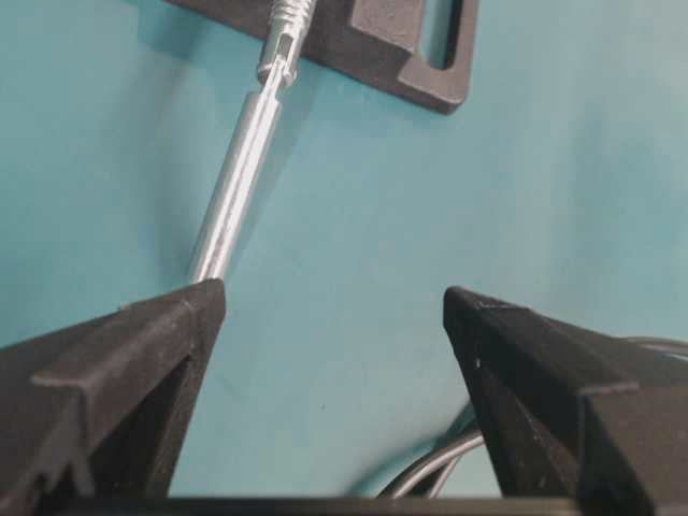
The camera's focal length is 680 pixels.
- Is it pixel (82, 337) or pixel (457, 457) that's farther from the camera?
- pixel (457, 457)
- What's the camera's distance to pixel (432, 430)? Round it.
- approx. 9 inches
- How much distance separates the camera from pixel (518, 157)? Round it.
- approx. 11 inches
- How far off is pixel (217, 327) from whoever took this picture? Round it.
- approx. 6 inches
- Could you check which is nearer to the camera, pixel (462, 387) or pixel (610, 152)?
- pixel (462, 387)
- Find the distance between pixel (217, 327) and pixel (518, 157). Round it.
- approx. 7 inches
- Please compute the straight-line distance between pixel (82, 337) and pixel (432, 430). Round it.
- approx. 6 inches
